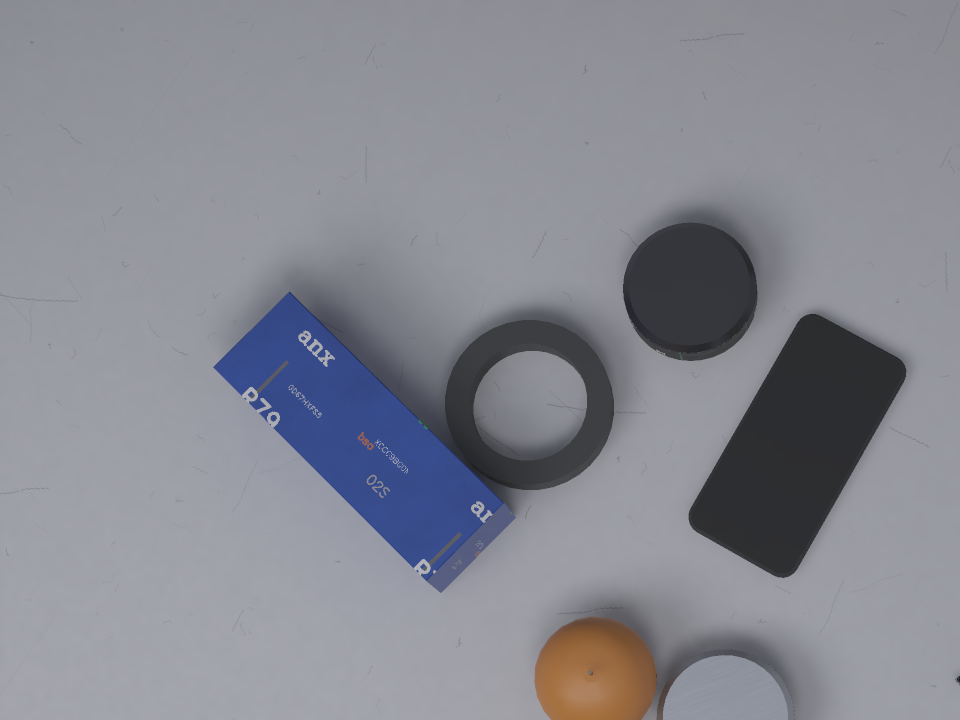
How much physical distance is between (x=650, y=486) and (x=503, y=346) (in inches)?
5.12

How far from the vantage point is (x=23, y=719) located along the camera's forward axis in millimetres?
1790

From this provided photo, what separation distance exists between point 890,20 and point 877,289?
18.0cm

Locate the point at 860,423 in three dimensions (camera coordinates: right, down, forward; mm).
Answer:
(241, 40, 1754)

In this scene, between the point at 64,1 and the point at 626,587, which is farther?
the point at 64,1

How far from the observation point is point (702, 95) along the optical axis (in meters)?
1.816

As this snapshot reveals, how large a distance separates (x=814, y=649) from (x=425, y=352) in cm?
31.6

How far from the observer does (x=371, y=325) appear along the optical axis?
1813 mm

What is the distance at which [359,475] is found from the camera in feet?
5.654

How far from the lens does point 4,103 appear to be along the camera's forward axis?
1.873m

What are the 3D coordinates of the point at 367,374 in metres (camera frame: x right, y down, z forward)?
(-0.071, 0.009, 1.735)

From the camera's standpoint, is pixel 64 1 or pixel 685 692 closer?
pixel 685 692

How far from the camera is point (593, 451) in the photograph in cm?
175.5

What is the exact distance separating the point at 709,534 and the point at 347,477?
23.3 cm

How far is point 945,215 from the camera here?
5.844 ft

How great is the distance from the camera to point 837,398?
5.769 feet
